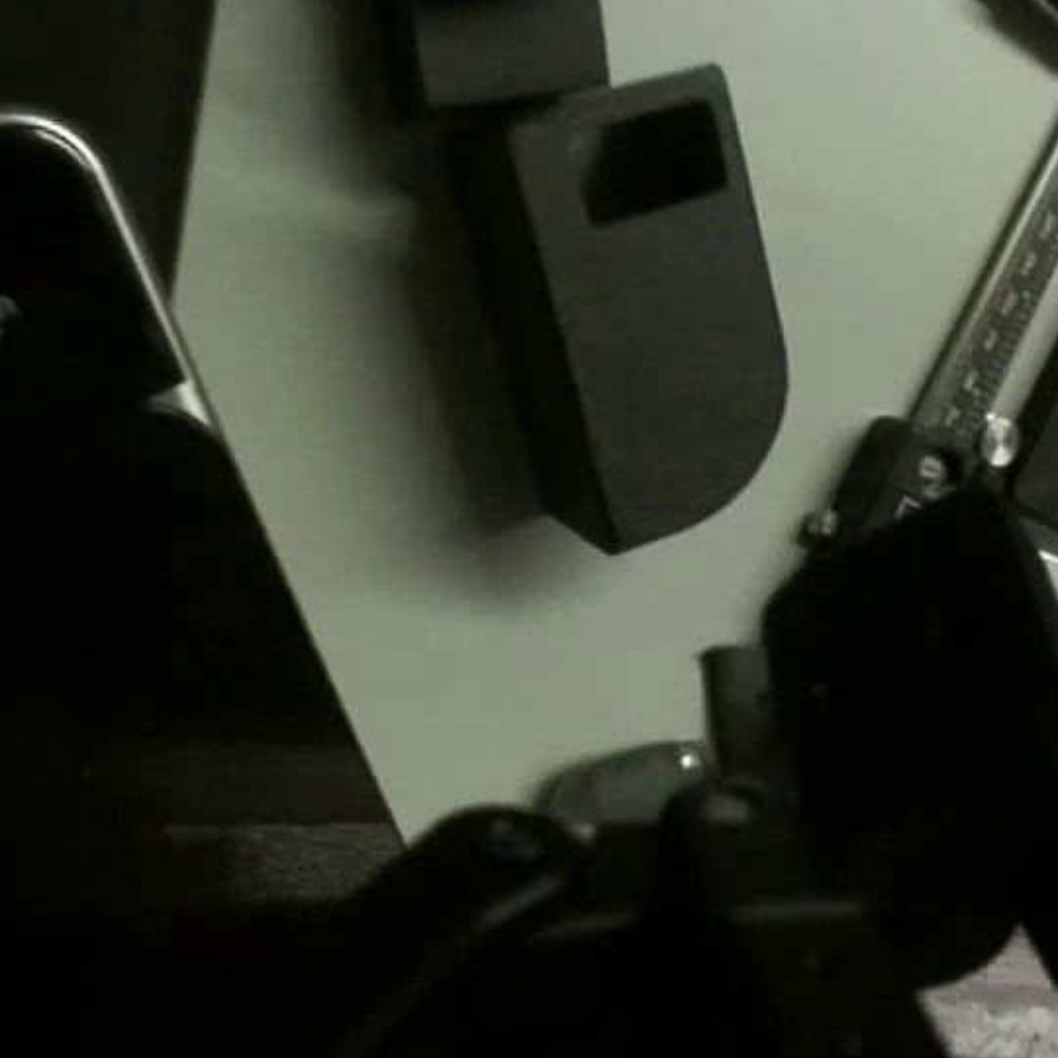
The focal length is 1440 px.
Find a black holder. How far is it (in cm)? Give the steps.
Position in the image: (606, 181)
Edges: (581, 94), (689, 523)
Apparent size = √((689 - 581)² + (523 - 94)²) = 442 px
True size ≈ 8.0 cm
Distance from the camera = focal length × true size / apparent size = 1440 × 8.0 / 442 = 26.1 cm
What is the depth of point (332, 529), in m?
0.297
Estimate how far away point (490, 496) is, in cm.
30.6
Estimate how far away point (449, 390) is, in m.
0.299
